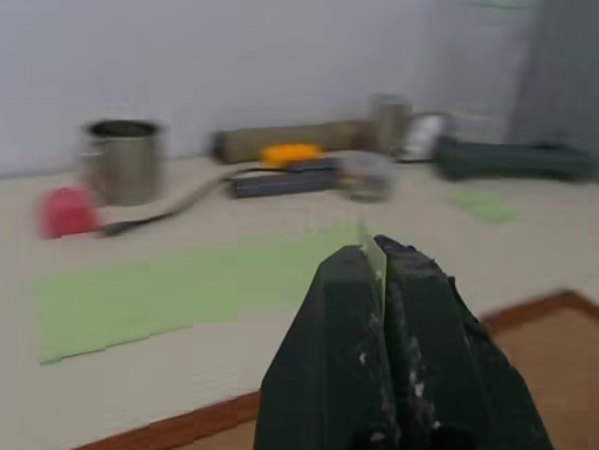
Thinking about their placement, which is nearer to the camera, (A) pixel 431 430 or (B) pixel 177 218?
(A) pixel 431 430

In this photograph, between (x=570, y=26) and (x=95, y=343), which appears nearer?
(x=95, y=343)

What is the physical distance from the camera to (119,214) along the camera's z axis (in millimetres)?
525

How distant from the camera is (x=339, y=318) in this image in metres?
0.071

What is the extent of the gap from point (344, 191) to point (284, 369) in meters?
0.542

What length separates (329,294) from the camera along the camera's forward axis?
76 millimetres

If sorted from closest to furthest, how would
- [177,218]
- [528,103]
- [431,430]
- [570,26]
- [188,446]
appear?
[431,430]
[188,446]
[177,218]
[570,26]
[528,103]

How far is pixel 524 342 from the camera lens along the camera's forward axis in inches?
13.87

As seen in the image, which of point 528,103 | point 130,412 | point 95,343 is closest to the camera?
point 130,412

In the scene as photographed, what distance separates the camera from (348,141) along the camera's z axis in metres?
0.778

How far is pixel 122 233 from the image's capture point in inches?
19.12

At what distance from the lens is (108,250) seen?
0.461m

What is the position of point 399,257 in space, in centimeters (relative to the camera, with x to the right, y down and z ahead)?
(1.6, 0.5, 8.6)

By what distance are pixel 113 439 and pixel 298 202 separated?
335 millimetres

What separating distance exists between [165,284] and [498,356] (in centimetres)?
37.5

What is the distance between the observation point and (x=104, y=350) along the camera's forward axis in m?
0.349

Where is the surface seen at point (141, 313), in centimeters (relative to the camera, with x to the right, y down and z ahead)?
(-11.0, 6.2, 38.6)

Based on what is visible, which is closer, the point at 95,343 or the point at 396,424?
the point at 396,424

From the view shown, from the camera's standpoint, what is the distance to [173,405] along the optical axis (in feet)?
1.009

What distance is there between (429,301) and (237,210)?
476 mm

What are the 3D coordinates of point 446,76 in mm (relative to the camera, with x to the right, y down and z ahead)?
(228, -232, 828)

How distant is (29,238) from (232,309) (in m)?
0.206
